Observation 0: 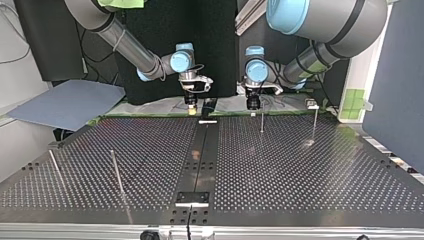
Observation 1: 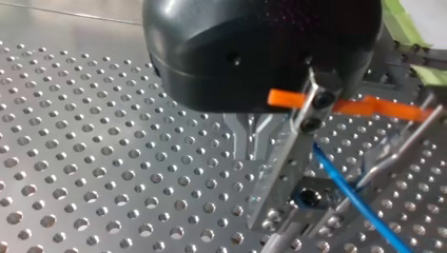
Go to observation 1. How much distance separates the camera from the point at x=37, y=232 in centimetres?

19.6

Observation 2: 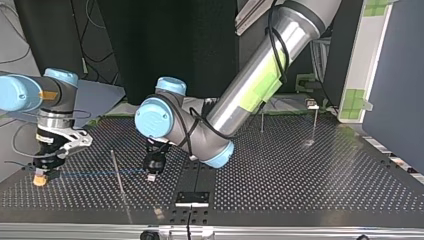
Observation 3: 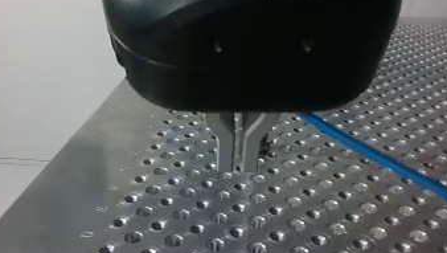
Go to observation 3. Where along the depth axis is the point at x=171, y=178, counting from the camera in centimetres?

24.2

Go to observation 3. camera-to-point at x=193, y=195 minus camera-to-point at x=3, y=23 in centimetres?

-99.3

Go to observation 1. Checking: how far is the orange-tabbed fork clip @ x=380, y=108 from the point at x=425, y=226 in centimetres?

22.2

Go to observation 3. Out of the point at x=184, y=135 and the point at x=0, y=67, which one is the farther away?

point at x=0, y=67

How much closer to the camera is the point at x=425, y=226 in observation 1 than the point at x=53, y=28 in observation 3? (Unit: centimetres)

97.0

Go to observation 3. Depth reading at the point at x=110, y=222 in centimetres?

20.3

